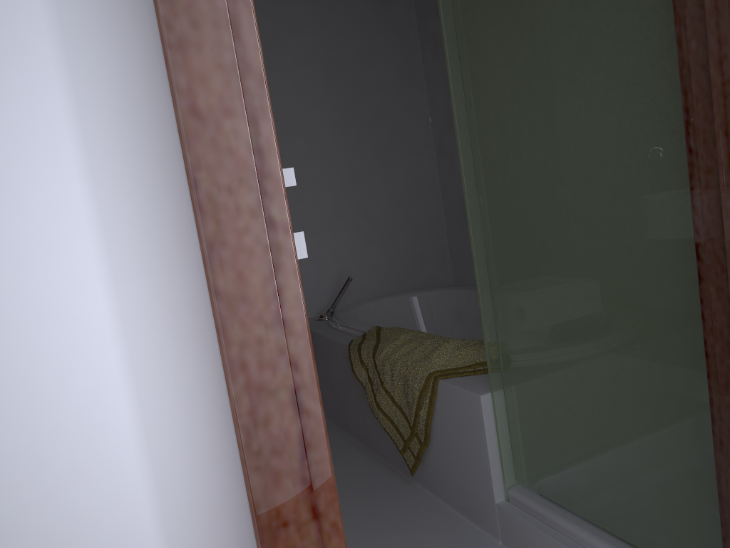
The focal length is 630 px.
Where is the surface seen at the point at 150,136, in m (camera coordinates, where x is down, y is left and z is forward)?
(-0.12, 0.19, 0.56)

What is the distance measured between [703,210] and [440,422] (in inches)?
48.3

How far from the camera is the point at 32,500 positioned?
1.77 ft

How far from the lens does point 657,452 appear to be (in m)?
1.32

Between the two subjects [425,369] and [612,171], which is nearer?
[612,171]

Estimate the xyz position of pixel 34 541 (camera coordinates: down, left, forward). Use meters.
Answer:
(0.23, 0.28, 0.54)

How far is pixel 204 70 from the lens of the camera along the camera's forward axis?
53 cm

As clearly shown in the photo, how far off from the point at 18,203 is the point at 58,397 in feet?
0.55

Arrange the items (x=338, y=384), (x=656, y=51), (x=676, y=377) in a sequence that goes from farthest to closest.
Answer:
(x=338, y=384)
(x=676, y=377)
(x=656, y=51)

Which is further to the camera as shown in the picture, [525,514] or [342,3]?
[342,3]

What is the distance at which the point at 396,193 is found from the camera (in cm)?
363

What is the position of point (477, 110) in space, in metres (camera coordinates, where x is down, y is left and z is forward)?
(-0.42, -0.29, 1.65)

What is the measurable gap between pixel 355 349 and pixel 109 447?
1.99 meters

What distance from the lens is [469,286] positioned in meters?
3.63

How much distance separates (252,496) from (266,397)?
0.29 ft

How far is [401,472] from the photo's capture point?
2404 mm

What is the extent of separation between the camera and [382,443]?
8.30 ft

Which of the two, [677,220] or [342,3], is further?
[342,3]

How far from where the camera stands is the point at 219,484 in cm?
60

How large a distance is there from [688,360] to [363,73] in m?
2.71

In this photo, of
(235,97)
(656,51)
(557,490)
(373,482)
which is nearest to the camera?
(235,97)

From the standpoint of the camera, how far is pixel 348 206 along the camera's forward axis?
351 cm

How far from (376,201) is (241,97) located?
305 centimetres
